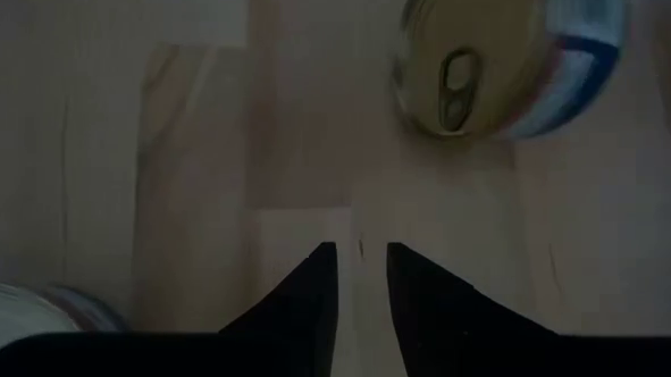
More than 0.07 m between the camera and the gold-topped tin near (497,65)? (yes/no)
Yes.
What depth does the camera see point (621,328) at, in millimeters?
189 mm.
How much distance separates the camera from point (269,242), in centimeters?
16 cm.
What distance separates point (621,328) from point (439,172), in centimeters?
12 cm.
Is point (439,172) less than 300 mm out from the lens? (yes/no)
Yes.
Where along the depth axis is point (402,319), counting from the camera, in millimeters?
90 mm.
